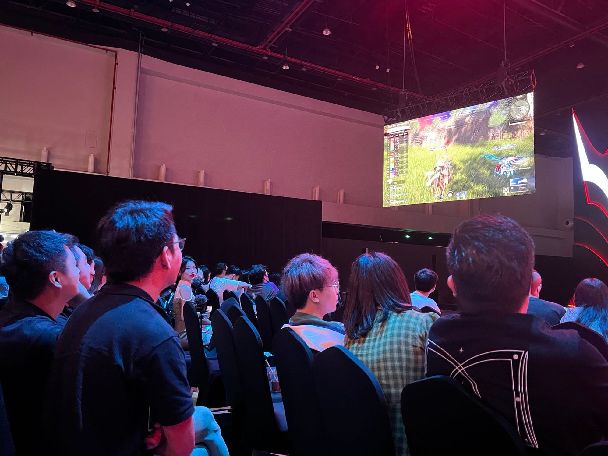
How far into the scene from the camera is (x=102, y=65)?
8.49 meters

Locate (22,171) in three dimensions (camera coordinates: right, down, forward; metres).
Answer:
(-4.98, -1.01, 7.56)

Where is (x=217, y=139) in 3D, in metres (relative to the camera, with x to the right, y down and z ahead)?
(-1.95, -2.00, 9.66)

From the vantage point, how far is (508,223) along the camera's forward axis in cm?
122

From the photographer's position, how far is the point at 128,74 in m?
8.40

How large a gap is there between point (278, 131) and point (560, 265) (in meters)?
9.95

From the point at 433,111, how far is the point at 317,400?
6734 millimetres

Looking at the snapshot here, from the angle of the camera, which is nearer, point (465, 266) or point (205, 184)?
point (465, 266)

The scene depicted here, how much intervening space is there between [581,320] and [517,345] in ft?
6.44

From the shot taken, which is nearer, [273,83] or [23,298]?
[23,298]

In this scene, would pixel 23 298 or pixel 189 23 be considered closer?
pixel 23 298

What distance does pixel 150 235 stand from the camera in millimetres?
1278

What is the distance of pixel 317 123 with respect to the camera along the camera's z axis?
11.0 meters

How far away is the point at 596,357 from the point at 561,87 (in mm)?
10490

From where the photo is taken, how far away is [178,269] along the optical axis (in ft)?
4.50

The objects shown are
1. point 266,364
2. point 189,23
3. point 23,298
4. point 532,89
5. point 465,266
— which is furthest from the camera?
point 189,23

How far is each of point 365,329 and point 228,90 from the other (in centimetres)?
899

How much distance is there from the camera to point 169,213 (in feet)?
4.61

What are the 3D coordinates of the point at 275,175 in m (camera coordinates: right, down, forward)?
(-0.70, -1.26, 10.36)

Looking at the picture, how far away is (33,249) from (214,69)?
8917 mm

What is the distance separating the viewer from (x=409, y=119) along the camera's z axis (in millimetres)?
7692

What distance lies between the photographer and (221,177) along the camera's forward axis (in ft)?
31.7

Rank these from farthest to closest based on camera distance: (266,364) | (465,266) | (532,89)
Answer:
(532,89)
(266,364)
(465,266)
